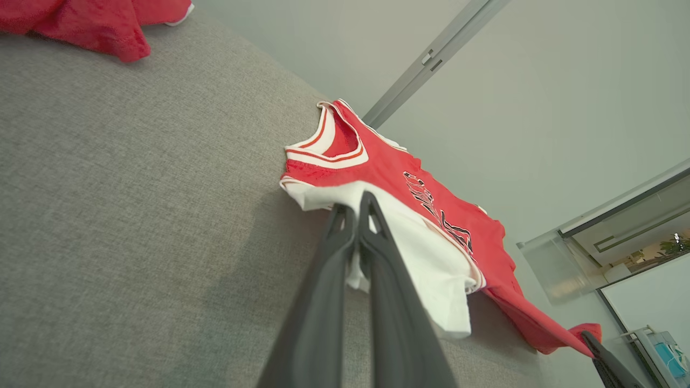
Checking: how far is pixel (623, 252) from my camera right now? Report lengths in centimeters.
Approximately 320.8 centimeters.
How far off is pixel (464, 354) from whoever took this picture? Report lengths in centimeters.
Approximately 24.0 centimeters.
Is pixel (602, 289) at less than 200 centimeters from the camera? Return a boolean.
False
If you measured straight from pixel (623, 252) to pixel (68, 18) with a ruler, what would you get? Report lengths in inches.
Approximately 194.5 inches.
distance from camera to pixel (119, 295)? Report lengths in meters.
Approximately 0.114 meters.
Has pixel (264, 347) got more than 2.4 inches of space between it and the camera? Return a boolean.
True
